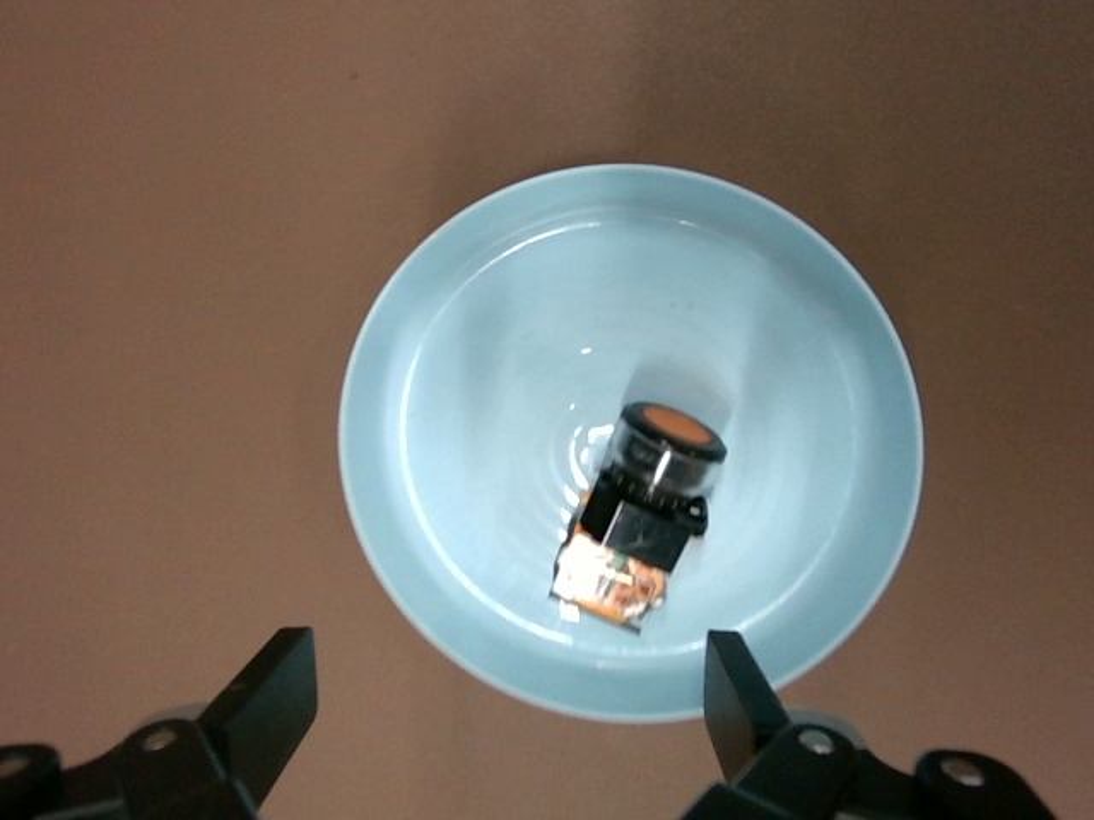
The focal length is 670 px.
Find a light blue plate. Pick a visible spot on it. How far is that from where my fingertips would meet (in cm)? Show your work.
Where the fingertips would meet: at (510, 667), depth: about 16.4 cm
Light blue plate: at (587, 291), depth: about 21.5 cm
Forward = object depth - fingertip depth = 21.5 - 16.4 = 5.1 cm
Right of the fingertips: about 2.2 cm
Down from the fingertips: about -10.3 cm
Total distance = sqrt(forward^2 + right^2 + down^2) = sqrt(5.1^2 + 2.2^2 + (-10.3)^2) = 11.7 cm
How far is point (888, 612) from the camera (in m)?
0.230
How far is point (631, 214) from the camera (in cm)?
20.4
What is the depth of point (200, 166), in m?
0.232
